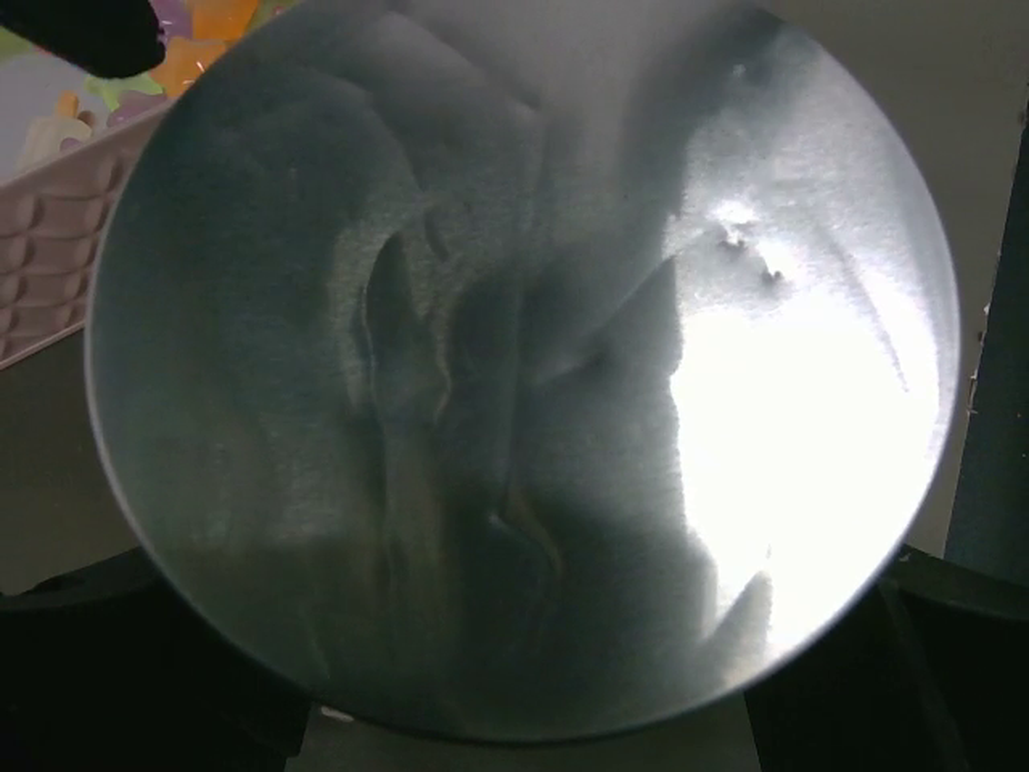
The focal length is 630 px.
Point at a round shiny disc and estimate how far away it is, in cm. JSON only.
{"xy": [523, 328], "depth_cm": 5.9}
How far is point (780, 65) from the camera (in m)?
0.064
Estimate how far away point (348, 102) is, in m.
0.065
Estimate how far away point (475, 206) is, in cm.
6.2
